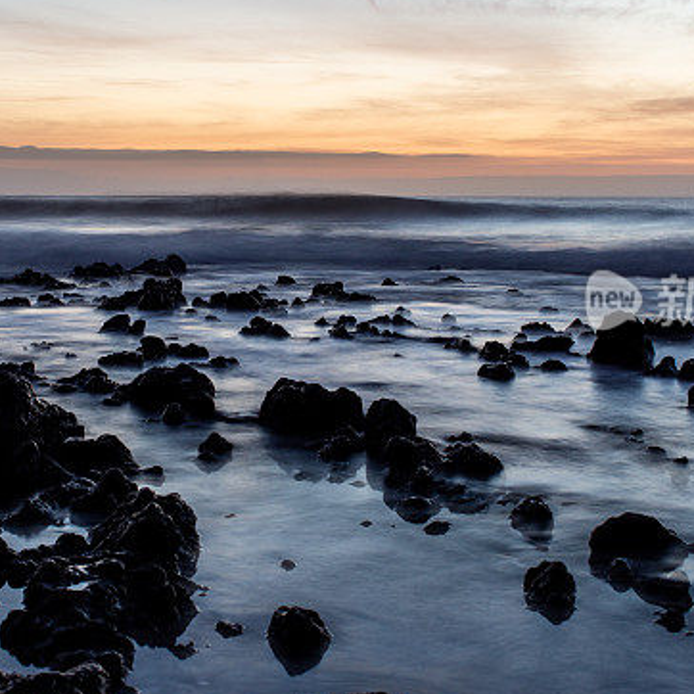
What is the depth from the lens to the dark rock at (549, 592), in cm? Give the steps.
Edges: (551, 560), (551, 623)
Actual size across the view ≈ 31.1 cm
Size in the image = 623 − 560 = 63 px
Focal length ≈ 1000 px
Distance = focal length × actual size / size in the image = 1000 × 31.1 / 63 = 493.7 cm
